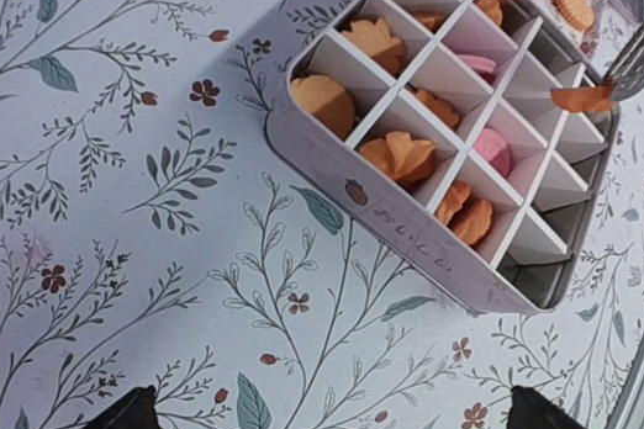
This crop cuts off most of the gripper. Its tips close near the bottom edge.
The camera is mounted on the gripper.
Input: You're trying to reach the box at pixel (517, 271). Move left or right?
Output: Looks like right.
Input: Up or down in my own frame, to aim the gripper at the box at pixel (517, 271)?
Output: To aim directly at the box at pixel (517, 271), the end effector must shift, in its own frame, down.
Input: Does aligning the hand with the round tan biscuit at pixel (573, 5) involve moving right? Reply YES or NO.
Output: YES
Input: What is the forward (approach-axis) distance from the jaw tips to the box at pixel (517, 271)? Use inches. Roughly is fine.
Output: About 6 in along the axis.
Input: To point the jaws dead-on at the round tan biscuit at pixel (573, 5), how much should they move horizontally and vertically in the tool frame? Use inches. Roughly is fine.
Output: Shift 9 in to the right and 5 in up.
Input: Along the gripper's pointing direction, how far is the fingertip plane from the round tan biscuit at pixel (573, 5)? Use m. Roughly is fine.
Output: 0.31 m in the pointing direction.
